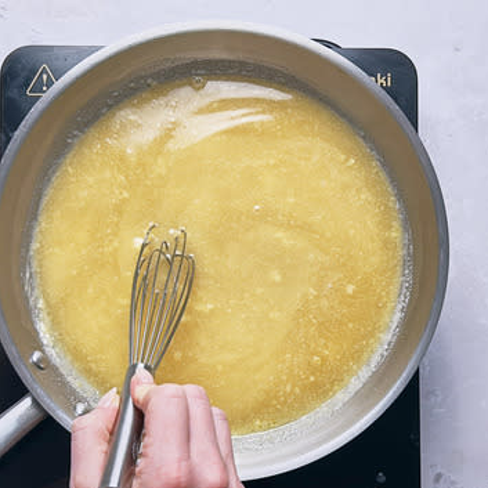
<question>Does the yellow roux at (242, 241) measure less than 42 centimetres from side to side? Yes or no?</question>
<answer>Yes</answer>
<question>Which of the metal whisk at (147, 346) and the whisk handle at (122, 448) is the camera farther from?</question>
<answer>Comparing the whisk handle at (122, 448) and the metal whisk at (147, 346), the more distant object is the metal whisk.</answer>
